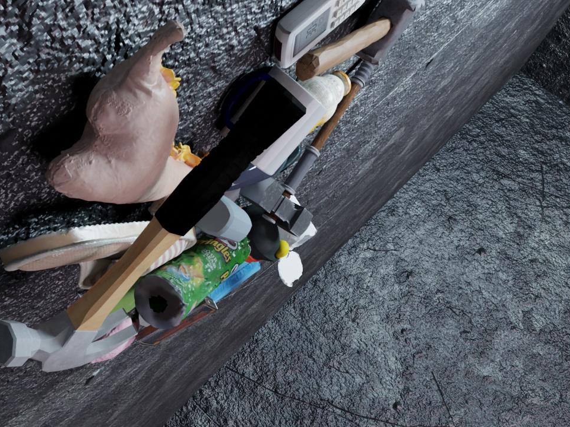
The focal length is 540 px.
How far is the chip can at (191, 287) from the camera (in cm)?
74.1
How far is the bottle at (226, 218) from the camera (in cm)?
70.8
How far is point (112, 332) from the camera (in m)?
0.81
